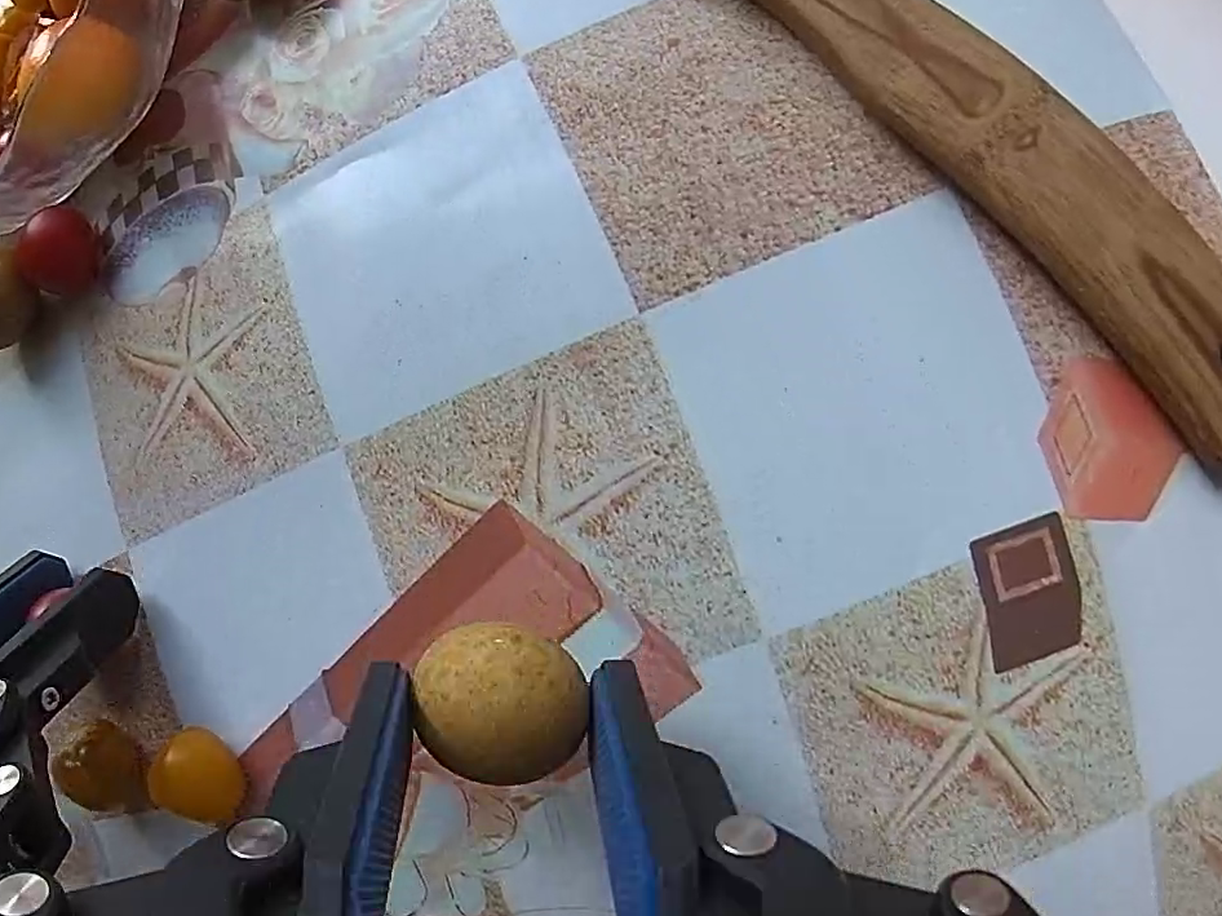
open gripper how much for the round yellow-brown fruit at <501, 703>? ~2.4 centimeters
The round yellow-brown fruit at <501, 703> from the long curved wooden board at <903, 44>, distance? ~13.6 centimeters
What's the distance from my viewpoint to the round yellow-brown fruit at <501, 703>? ~10.5 centimeters
